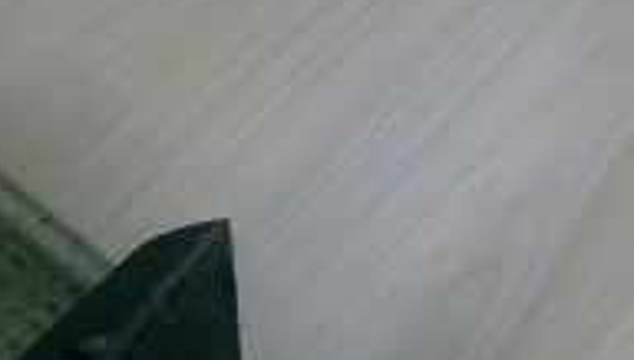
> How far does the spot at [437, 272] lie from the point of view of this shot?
26.5 cm
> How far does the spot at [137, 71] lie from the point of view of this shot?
33.3 cm
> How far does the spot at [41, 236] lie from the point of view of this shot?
15.7 cm
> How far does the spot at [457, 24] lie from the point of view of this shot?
32.1 cm
